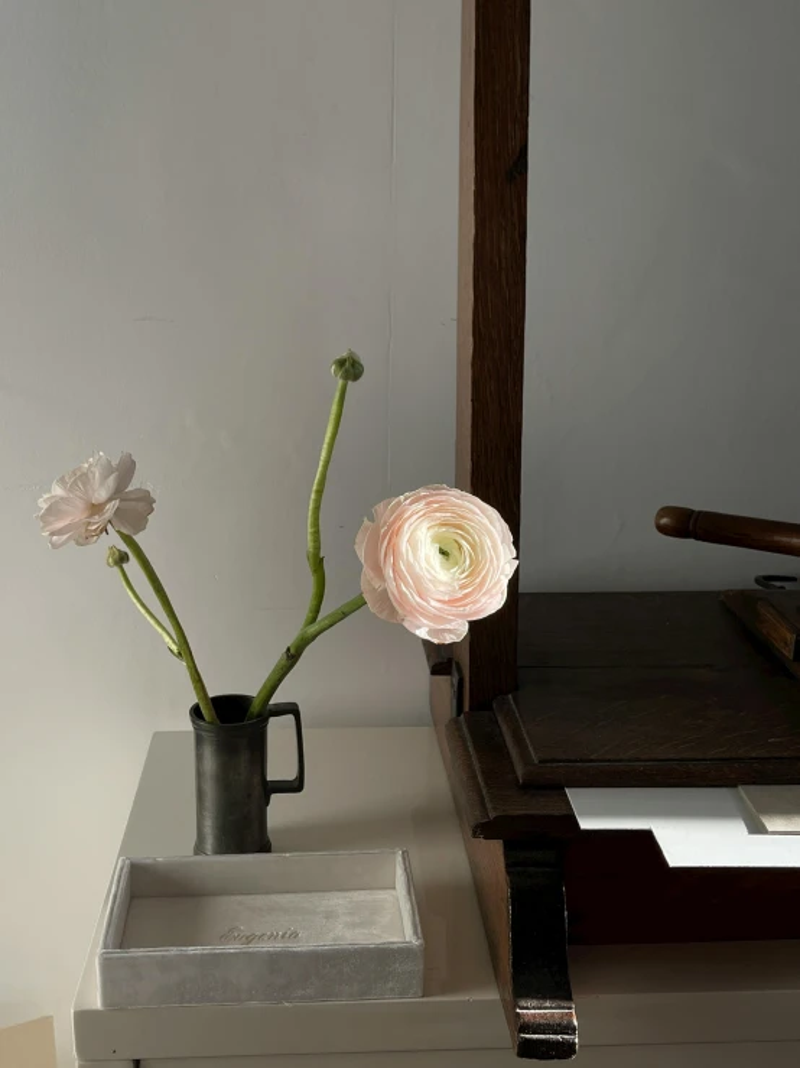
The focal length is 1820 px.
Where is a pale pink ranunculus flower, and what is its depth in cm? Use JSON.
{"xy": [435, 561], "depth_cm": 100.0}
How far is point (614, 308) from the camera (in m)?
1.315
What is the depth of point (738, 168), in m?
1.298
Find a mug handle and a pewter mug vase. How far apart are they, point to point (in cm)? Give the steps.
Mug handle: at (301, 756), depth ≈ 115.1 cm
Pewter mug vase: at (237, 775), depth ≈ 111.0 cm
Gap across the image ≈ 3.7 cm
Depth gap = 115.1 - 111.0 = 4.1 cm
Distance = √(gap across the image² + depth gap²) = √(3.7² + 4.1²) = 5.5 cm
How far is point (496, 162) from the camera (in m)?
1.034
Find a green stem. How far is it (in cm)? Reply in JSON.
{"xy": [318, 503], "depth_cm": 110.0}
